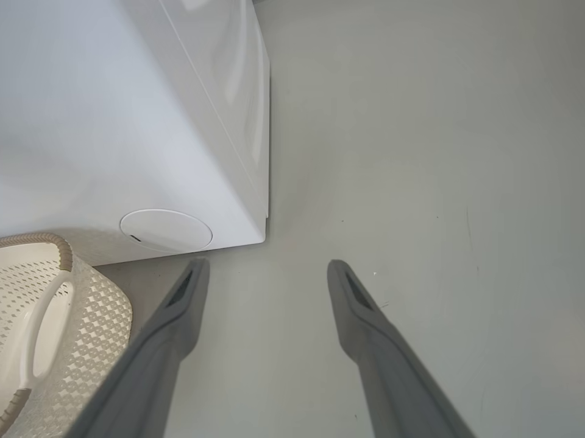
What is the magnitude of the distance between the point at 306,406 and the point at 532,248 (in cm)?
26.7

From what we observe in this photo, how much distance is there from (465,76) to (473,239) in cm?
27.3

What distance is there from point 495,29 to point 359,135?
302 mm

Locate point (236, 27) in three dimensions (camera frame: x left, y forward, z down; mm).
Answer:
(71, 375, -247)

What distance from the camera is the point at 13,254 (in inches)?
12.77

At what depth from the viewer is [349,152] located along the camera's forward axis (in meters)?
0.43

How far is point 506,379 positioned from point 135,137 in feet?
1.16

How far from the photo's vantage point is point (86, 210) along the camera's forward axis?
28.1cm

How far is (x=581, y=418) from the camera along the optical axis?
238 millimetres

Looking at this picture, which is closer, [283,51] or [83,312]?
[83,312]

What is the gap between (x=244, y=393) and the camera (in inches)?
11.56

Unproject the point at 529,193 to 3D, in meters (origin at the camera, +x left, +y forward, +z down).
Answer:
(-0.254, 0.344, -0.028)

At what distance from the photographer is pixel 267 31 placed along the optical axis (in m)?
0.68

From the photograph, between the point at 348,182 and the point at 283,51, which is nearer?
the point at 348,182

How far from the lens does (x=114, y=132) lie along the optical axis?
20.3cm

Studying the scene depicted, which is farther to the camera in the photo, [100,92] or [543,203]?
[543,203]

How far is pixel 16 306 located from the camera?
40.0cm

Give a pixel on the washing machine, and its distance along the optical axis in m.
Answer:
(83, 121), 0.192 m
